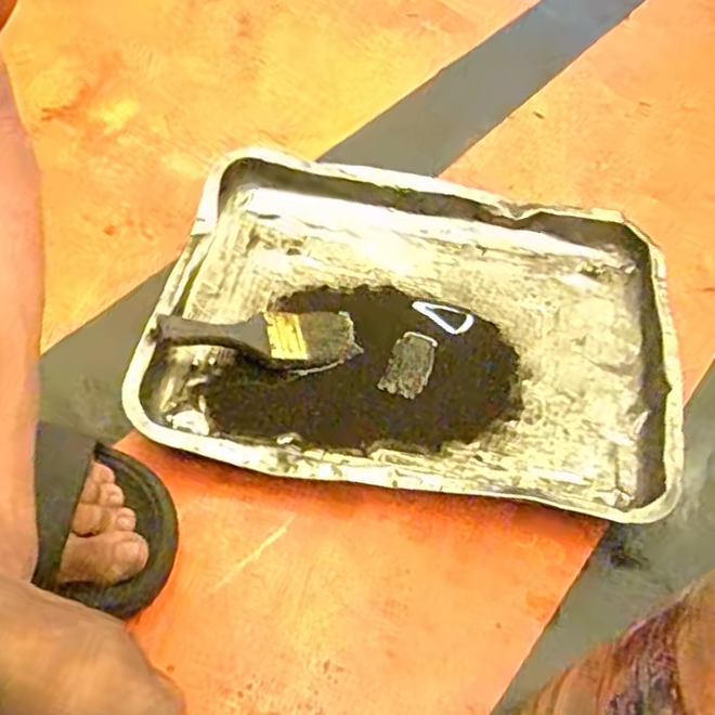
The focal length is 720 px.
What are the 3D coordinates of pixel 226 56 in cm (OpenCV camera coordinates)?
(-14.6, -33.6, 80.6)

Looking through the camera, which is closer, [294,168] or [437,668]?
[437,668]

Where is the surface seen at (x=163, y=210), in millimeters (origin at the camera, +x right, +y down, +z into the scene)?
(-177, -133, 656)

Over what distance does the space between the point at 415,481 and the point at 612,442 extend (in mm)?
158

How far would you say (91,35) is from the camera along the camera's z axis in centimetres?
80.3

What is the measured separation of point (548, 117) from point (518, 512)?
0.478m

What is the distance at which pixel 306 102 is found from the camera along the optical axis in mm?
766

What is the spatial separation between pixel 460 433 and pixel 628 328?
16.7 cm

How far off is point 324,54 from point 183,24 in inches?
6.67

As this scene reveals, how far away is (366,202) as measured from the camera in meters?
0.638

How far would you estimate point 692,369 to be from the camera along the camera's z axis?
60.9cm

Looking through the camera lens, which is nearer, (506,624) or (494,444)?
(506,624)

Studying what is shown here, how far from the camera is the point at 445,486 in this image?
0.469 metres

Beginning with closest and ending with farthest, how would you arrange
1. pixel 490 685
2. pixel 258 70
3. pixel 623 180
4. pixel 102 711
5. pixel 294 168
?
pixel 102 711, pixel 490 685, pixel 294 168, pixel 623 180, pixel 258 70

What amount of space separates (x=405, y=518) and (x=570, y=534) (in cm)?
11.5

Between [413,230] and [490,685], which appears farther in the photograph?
[413,230]

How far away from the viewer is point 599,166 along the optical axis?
0.728 m

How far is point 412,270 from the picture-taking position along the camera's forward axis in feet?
2.045

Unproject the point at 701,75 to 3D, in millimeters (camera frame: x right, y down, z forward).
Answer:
(406, -333, 851)

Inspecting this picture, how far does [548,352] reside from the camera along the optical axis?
584mm

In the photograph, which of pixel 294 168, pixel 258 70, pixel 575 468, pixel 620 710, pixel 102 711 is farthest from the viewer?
pixel 258 70

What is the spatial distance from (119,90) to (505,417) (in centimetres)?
51.8

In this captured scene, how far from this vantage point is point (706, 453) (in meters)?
0.573
